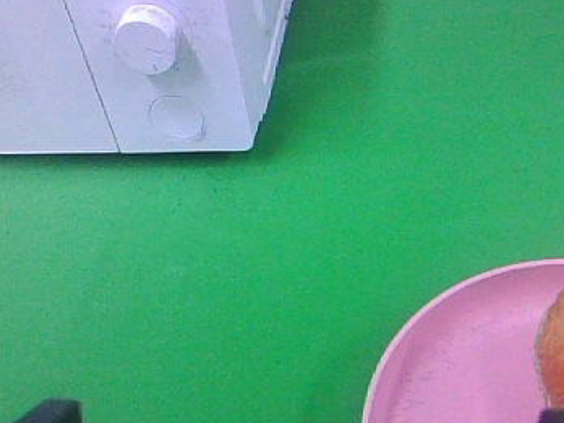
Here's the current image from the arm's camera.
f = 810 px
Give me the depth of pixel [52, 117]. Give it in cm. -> 54.6 centimeters.
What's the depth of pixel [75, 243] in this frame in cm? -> 52.4 centimeters.
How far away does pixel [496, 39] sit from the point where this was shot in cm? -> 61.8 centimeters.
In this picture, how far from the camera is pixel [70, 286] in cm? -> 49.7 centimeters.
